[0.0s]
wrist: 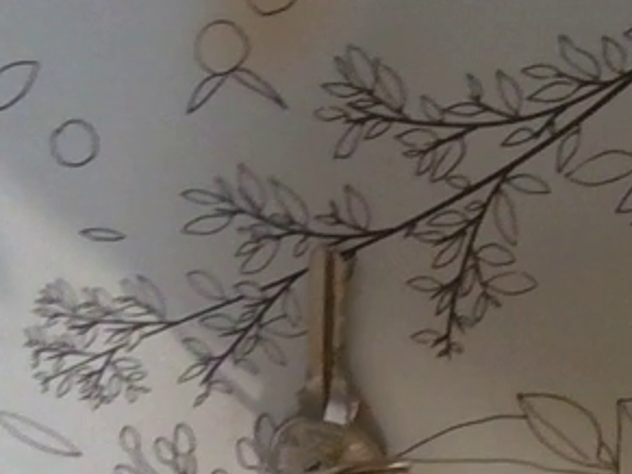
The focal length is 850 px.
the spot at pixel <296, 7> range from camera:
9.2 centimetres.
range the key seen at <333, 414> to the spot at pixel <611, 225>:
4.0 centimetres.
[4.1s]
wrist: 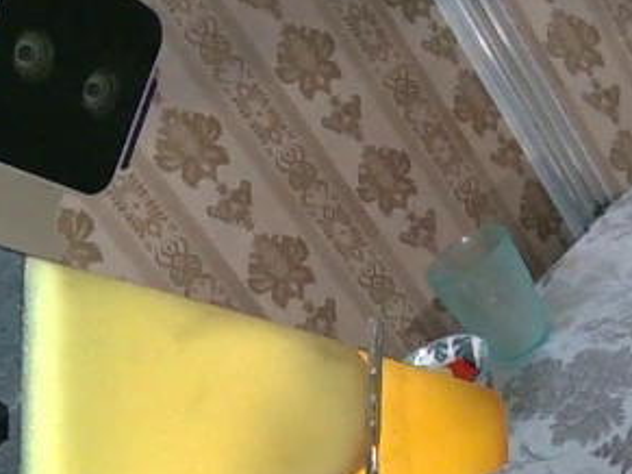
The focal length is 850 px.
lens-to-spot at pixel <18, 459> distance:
8.5 centimetres.
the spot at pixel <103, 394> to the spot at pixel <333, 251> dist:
72.1 centimetres.
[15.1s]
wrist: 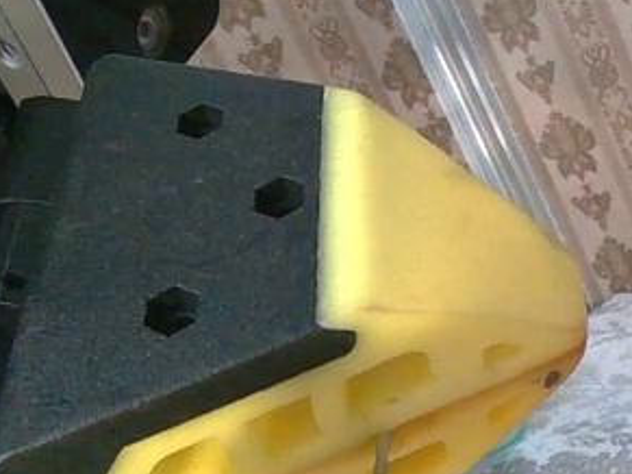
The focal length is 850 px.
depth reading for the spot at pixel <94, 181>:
9.8 centimetres.
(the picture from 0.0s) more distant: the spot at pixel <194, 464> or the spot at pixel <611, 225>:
The spot at pixel <194, 464>.
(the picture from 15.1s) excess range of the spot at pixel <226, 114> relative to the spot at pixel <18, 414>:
2.3 centimetres.
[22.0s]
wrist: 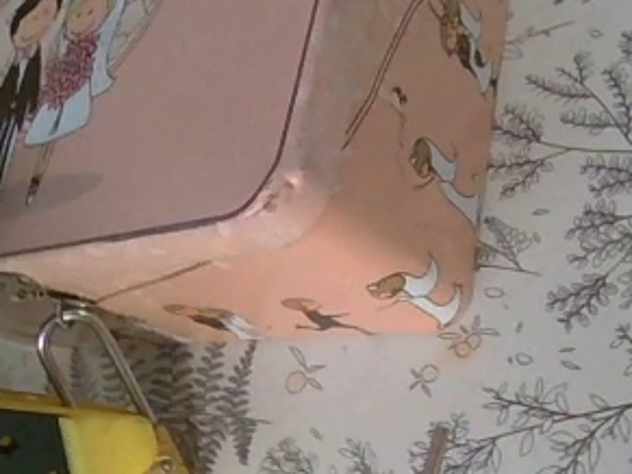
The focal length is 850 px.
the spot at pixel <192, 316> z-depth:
28.0 centimetres.
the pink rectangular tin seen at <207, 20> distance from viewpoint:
23.8 centimetres.
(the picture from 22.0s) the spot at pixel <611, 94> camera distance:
24.9 centimetres.
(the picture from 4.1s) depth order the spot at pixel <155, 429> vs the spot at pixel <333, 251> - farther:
The spot at pixel <333, 251>.
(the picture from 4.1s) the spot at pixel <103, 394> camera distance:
8.7 centimetres.
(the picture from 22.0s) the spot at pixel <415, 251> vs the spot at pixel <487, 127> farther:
The spot at pixel <487, 127>.
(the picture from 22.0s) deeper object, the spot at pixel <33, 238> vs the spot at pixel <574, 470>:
The spot at pixel <33, 238>.
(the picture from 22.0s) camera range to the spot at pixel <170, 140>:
22.6 centimetres.
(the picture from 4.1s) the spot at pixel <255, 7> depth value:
79.0 centimetres.
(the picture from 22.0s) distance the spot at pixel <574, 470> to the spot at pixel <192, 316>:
13.2 centimetres.
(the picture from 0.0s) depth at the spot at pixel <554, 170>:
8.7 centimetres.
